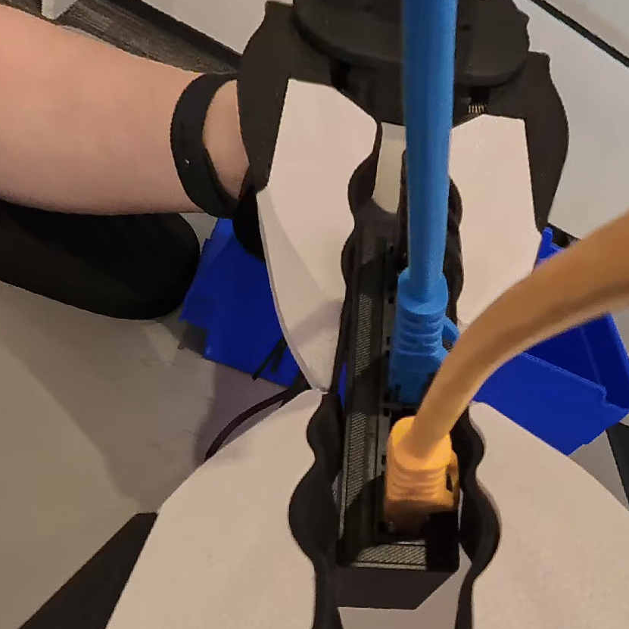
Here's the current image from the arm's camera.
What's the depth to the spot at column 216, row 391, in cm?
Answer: 38.6 cm
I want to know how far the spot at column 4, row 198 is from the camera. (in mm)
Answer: 396 mm
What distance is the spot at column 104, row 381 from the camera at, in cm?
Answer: 36.2 cm
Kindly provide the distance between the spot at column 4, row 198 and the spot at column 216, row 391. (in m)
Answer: 0.155 m
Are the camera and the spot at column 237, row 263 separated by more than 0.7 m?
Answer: no
